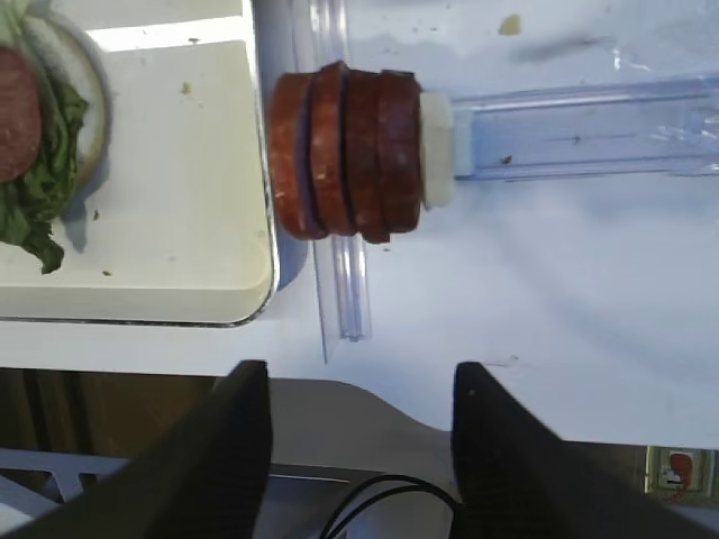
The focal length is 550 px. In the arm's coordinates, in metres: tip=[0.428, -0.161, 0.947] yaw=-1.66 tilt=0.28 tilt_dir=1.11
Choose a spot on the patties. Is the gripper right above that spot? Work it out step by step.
Patties: at (343, 152)
Going straight down, the gripper lands at: (437, 230)
Gap right in the picture ~ -0.027 m
Gap up in the picture ~ 0.040 m
Picture right, in the arm's axes = (cos(yaw), sin(yaw)) = (cos(-1.66), sin(-1.66)) = (-0.089, -0.996)
Picture up, in the arm's axes = (-sin(yaw), cos(yaw)) = (0.996, -0.089)
Move = gap right * picture right + gap up * picture up = -0.027 * (-0.089, -0.996) + 0.040 * (0.996, -0.089) = (0.042, 0.023) m
Target = tip + move = (0.428, -0.161) + (0.042, 0.023) = (0.470, -0.138) m
Length of the move = sqrt(0.042**2 + 0.023**2) = 0.048 m
Lined up (within 0.02 m)? 0.048 >= 0.02, so no
